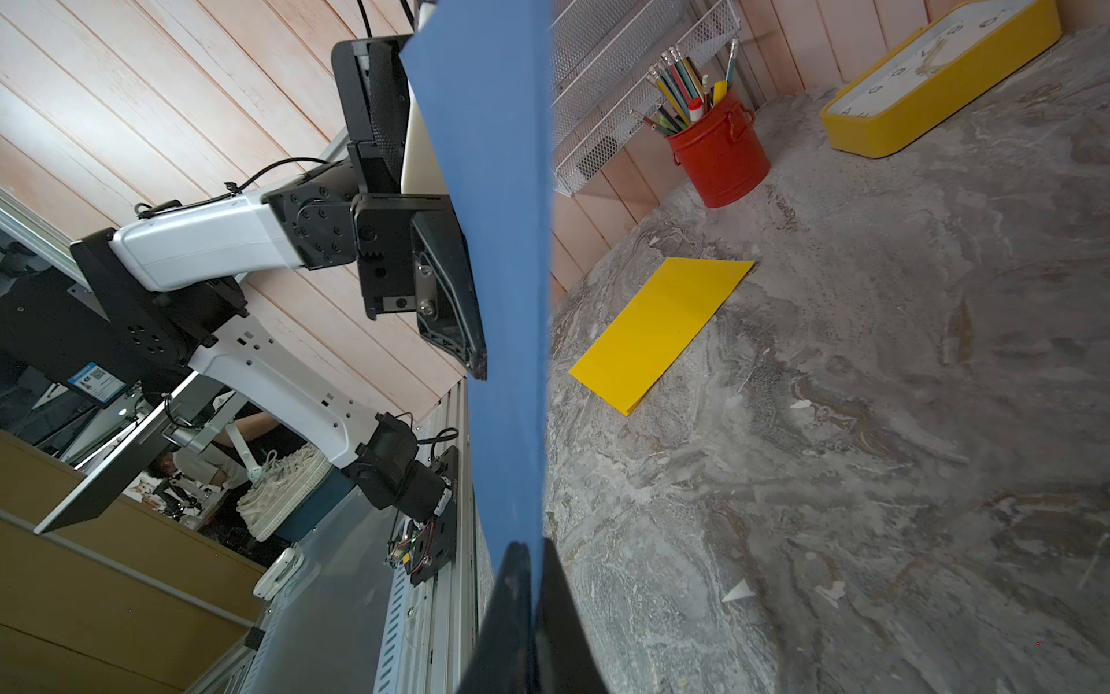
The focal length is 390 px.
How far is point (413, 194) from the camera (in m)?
0.18
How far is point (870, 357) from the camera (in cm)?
27.2
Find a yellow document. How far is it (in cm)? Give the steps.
Position in the image: (665, 316)
Endpoints: (597, 394), (711, 259)
Apparent size = √((711 - 597)² + (394 - 259)²) = 177 px
Real size ≈ 20.9 cm
Depth = focal length × real size / apparent size = 390 × 20.9 / 177 = 46.1 cm
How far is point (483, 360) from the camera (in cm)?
15.6
